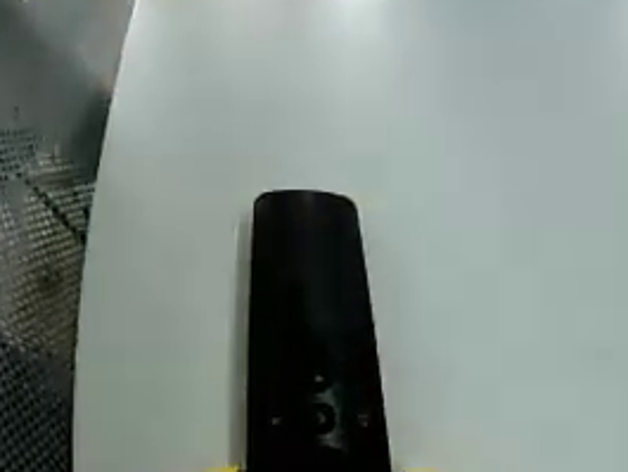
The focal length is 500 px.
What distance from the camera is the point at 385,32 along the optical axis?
292mm

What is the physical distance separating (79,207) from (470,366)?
180 millimetres

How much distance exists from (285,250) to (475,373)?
7.1cm

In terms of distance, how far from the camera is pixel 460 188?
0.200 m

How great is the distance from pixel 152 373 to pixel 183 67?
189mm

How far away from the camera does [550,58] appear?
0.272 m

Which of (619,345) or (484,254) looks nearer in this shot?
(619,345)

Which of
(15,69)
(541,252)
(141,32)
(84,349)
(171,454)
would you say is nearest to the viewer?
(171,454)

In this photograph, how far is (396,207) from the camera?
19.5 cm

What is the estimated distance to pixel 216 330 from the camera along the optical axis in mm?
161

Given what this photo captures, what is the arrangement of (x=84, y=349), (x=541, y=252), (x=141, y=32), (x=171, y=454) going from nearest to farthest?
1. (x=171, y=454)
2. (x=84, y=349)
3. (x=541, y=252)
4. (x=141, y=32)

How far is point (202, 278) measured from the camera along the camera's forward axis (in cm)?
17.5

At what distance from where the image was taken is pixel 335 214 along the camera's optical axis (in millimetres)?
157

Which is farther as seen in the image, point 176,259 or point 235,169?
point 235,169

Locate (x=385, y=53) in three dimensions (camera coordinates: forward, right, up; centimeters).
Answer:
(27.5, 4.1, 10.6)

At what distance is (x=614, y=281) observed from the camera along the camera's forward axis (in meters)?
0.166

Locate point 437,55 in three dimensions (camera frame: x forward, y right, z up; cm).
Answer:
(27.3, 7.2, 10.5)

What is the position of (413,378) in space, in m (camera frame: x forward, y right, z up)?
(0.148, 0.031, -0.044)

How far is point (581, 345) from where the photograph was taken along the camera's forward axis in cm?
15.0

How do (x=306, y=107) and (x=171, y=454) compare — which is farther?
(x=306, y=107)

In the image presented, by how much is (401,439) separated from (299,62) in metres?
0.209

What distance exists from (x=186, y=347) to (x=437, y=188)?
11.6cm

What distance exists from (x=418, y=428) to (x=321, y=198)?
0.078 metres
